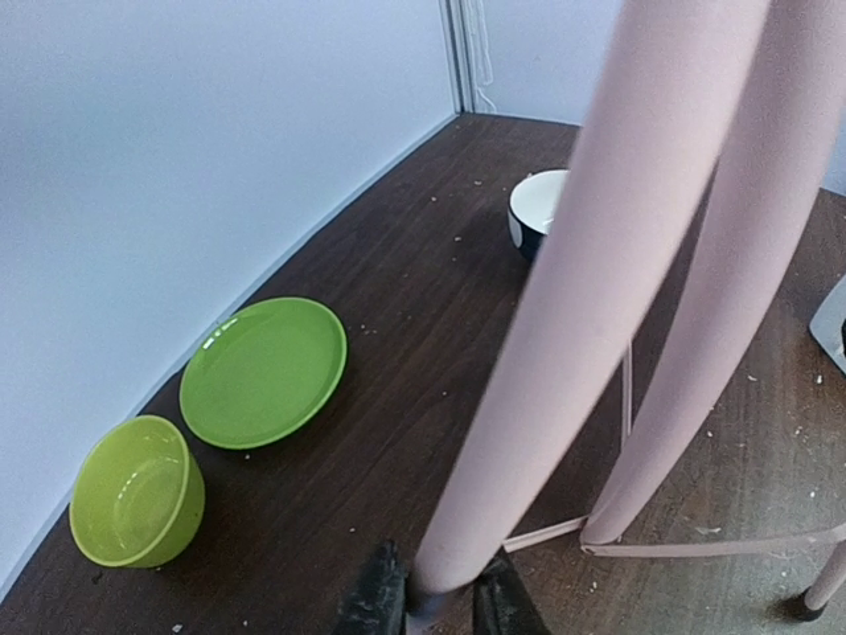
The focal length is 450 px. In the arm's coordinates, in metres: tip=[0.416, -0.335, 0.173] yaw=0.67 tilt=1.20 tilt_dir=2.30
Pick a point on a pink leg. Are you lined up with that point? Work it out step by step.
Pink leg: pixel (668, 93)
Where the gripper would land if it went straight down: (482, 630)
Gap right in the picture ≈ 0.036 m
Gap up in the picture ≈ 0.013 m
Picture right, in the arm's axes = (cos(yaw), sin(yaw)) = (cos(0.67), sin(0.67)) = (0.784, 0.621)
Picture up, in the arm's axes = (-sin(yaw), cos(yaw)) = (-0.621, 0.784)
Move = gap right × picture right + gap up × picture up = 0.036 × (0.784, 0.621) + 0.013 × (-0.621, 0.784) = (0.020, 0.033) m
Target = tip + move = (0.416, -0.335) + (0.020, 0.033) = (0.436, -0.302) m
Length of the move = √(0.020² + 0.033²) = 0.039 m
Lined up (within 0.02 m)? 0.039 ≥ 0.02, so no
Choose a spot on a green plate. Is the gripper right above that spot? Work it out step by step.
Green plate: pixel (266, 371)
Where the gripper would land if it went straight down: (482, 630)
Gap right in the picture ≈ -0.167 m
Gap up in the picture ≈ 0.192 m
Picture right, in the arm's axes = (cos(yaw), sin(yaw)) = (cos(0.67), sin(0.67)) = (0.784, 0.621)
Picture up, in the arm's axes = (-sin(yaw), cos(yaw)) = (-0.621, 0.784)
Move = gap right × picture right + gap up × picture up = -0.167 × (0.784, 0.621) + 0.192 × (-0.621, 0.784) = (-0.250, 0.047) m
Target = tip + move = (0.416, -0.335) + (-0.250, 0.047) = (0.166, -0.288) m
Length of the move = √((-0.250)² + 0.047²) = 0.254 m
Lined up (within 0.02 m)? 0.254 ≥ 0.02, so no
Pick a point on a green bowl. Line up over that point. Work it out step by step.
Green bowl: pixel (139, 492)
Where the gripper would land if it went straight down: (482, 630)
Gap right in the picture ≈ -0.251 m
Gap up in the picture ≈ 0.073 m
Picture right, in the arm's axes = (cos(yaw), sin(yaw)) = (cos(0.67), sin(0.67)) = (0.784, 0.621)
Picture up, in the arm's axes = (-sin(yaw), cos(yaw)) = (-0.621, 0.784)
Move = gap right × picture right + gap up × picture up = -0.251 × (0.784, 0.621) + 0.073 × (-0.621, 0.784) = (-0.242, -0.099) m
Target = tip + move = (0.416, -0.335) + (-0.242, -0.099) = (0.174, -0.434) m
Length of the move = √((-0.242)² + (-0.099)²) = 0.261 m
Already lined up (within 0.02 m)? 0.261 ≥ 0.02, so no
